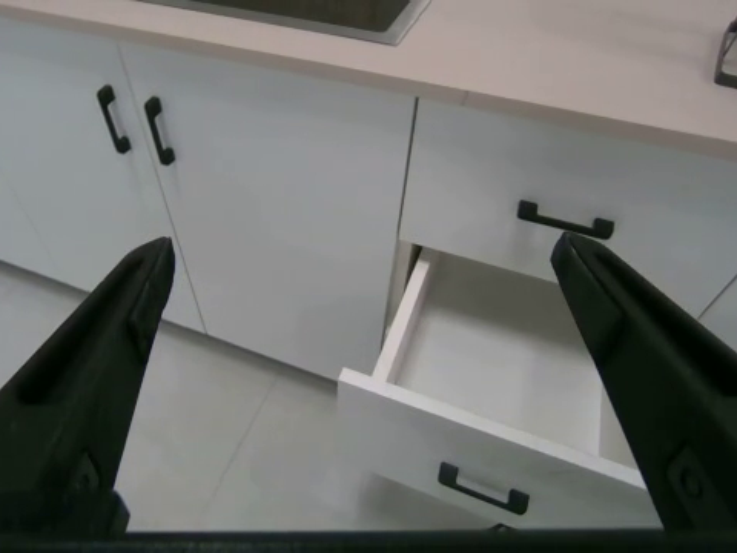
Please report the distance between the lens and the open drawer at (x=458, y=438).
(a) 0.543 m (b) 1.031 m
(a) 0.543 m
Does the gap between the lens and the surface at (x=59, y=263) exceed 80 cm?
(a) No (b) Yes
(b) Yes
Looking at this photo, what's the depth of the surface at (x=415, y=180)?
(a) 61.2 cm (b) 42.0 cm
(a) 61.2 cm
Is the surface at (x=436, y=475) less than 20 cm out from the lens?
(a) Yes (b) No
(b) No
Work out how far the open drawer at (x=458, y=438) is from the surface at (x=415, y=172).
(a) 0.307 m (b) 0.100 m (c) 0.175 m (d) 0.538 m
(a) 0.307 m
